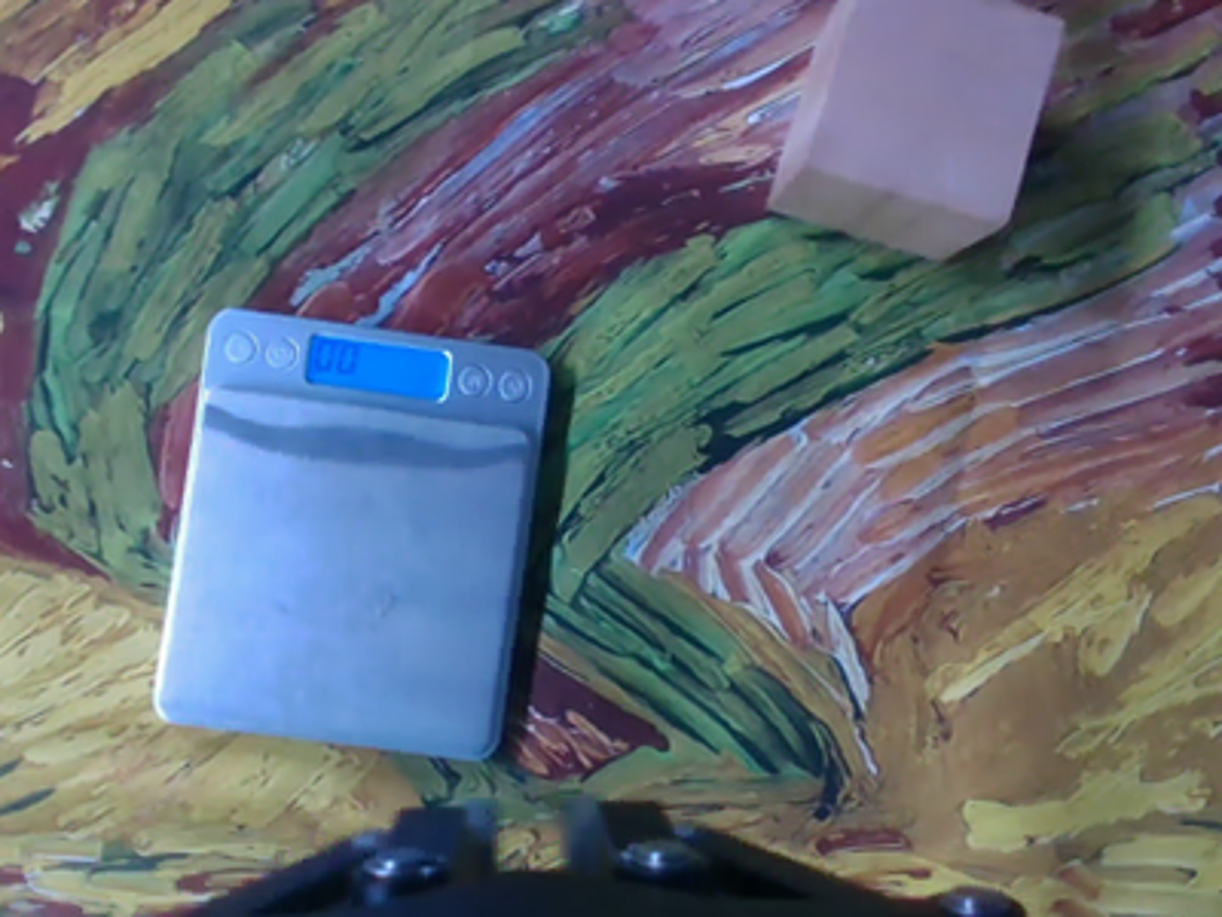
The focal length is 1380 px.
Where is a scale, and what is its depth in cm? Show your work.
Position in the image: (368, 429)
Edges: (323, 741), (381, 332)
Size in pixels = sqrt((381 - 323)^2 + (741 - 332)^2) = 413 px
Physical size ≈ 12.4 cm
Distance from the camera = focal length * physical size / size in pixels = 1380 * 12.4 / 413 = 41.4 cm
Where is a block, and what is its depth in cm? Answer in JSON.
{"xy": [930, 71], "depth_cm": 37.7}
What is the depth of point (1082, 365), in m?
0.435
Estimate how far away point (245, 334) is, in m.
0.421
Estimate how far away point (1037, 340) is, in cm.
43.5
